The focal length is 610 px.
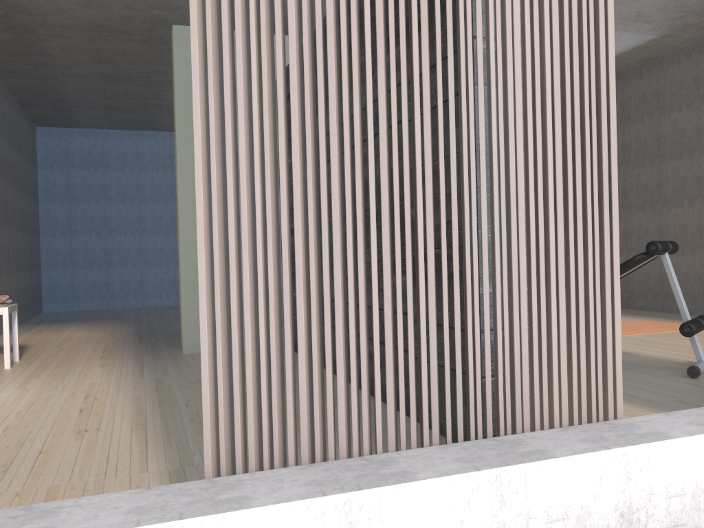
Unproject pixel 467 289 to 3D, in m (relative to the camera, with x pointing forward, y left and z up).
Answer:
(1.48, -0.28, -0.06)

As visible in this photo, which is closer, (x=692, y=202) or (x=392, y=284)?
(x=392, y=284)

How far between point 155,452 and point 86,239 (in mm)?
7829

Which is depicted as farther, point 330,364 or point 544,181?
point 544,181

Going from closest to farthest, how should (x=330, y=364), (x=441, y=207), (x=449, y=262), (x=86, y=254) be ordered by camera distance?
(x=330, y=364) → (x=441, y=207) → (x=449, y=262) → (x=86, y=254)

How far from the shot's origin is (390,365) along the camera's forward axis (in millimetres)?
1415

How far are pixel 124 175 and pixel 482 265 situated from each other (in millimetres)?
8953

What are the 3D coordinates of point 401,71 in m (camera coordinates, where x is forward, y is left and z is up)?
(1.42, -0.12, 0.45)

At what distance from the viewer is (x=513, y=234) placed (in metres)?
1.53

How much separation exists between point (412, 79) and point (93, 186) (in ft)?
29.2

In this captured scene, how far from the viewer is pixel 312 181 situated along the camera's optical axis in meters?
1.35

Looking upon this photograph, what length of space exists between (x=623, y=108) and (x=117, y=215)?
7.25 meters

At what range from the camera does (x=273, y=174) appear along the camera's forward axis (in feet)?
4.42

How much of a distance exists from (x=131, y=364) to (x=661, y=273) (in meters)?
5.50

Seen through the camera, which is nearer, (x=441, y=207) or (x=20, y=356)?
(x=441, y=207)

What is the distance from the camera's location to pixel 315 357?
4.44ft

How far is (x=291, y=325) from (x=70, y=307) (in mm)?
8896

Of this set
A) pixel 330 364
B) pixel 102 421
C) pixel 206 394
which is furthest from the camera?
pixel 102 421

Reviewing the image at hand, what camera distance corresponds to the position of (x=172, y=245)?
31.8ft

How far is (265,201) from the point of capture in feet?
4.46

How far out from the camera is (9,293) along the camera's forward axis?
268 inches

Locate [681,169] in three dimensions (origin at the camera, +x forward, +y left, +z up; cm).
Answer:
(636, -344, 99)

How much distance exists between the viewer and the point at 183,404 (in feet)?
9.91
